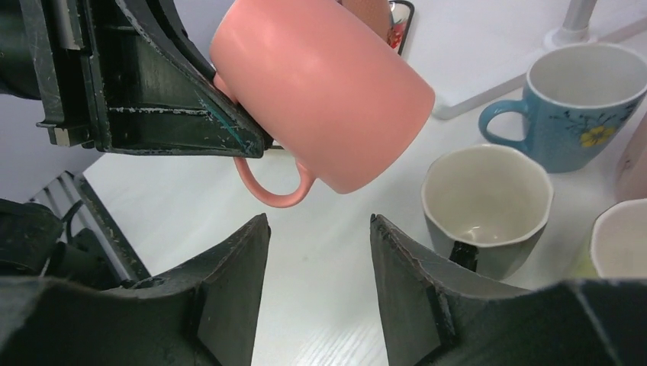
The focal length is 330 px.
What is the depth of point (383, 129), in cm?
15.4
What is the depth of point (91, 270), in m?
0.428
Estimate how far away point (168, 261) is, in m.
0.427
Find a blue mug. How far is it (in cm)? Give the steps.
Pixel: (585, 88)
Edge pixels: (533, 65), (607, 144)
Size in the image = sqrt((607 - 533)^2 + (144 - 65)^2) = 108 px
Real size: about 9.2 cm
Depth = focal length * real size / size in the image = 330 * 9.2 / 108 = 28.1 cm
